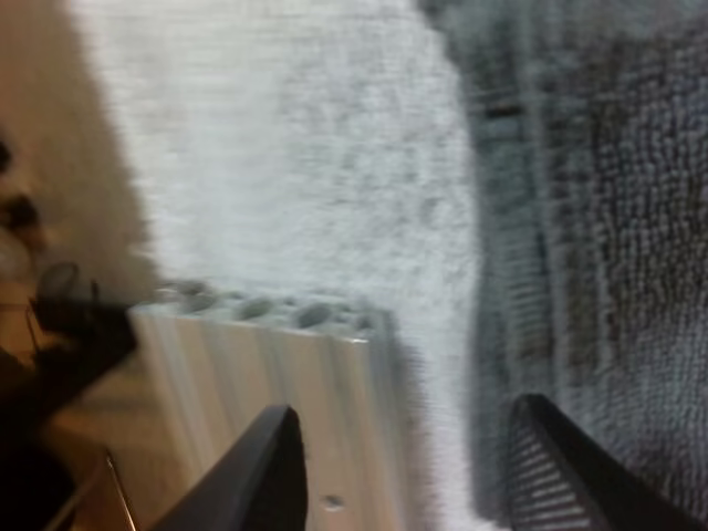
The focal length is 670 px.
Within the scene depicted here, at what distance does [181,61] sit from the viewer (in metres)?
0.15

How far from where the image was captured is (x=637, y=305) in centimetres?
13.4

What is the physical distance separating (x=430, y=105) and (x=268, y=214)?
50mm

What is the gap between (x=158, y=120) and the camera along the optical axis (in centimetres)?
16.1

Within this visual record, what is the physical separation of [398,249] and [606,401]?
2.20 inches

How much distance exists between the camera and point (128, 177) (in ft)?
0.57

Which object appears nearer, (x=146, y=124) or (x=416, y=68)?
(x=416, y=68)

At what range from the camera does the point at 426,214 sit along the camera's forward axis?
0.470 feet

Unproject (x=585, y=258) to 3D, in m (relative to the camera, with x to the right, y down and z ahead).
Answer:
(0.043, -0.004, 0.134)

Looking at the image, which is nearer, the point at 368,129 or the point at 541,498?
the point at 541,498

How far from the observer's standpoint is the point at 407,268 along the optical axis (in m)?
0.15

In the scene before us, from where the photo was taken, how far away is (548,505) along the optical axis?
0.09 m

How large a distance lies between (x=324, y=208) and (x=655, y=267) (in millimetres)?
70

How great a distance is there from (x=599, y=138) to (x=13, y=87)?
14.5 cm

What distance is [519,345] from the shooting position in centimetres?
14.5

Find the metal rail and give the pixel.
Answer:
[266,366]

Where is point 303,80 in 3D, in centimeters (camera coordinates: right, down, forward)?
(-1.3, -4.1, 14.0)

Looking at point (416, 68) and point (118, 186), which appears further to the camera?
point (118, 186)
